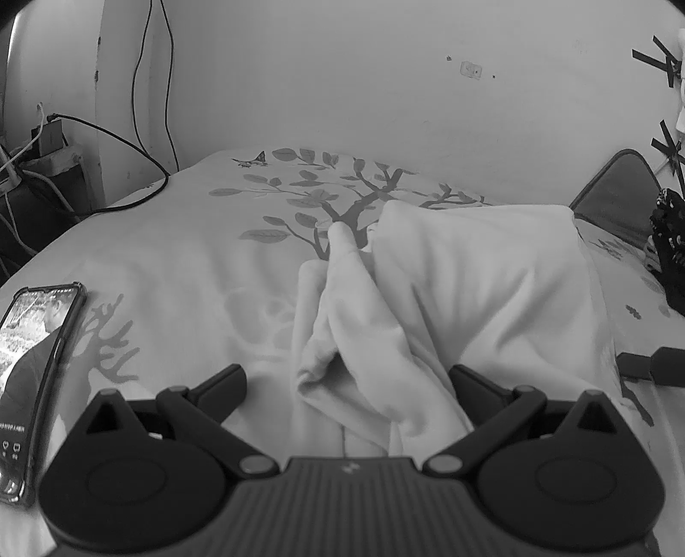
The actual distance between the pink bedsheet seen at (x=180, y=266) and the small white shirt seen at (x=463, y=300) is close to 0.192 metres.
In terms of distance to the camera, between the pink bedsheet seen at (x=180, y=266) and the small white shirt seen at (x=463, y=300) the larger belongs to the pink bedsheet.
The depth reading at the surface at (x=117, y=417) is 0.066 metres.
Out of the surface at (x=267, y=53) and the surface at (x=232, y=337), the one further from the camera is the surface at (x=267, y=53).
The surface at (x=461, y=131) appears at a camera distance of 0.447 metres.
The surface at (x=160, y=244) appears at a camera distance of 0.231 metres.
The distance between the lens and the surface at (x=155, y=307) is 0.173 metres.
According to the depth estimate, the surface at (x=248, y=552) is 0.034 metres from the camera.
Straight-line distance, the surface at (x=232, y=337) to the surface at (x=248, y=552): 0.142 metres.
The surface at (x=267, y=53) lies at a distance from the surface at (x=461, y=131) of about 0.347 metres.
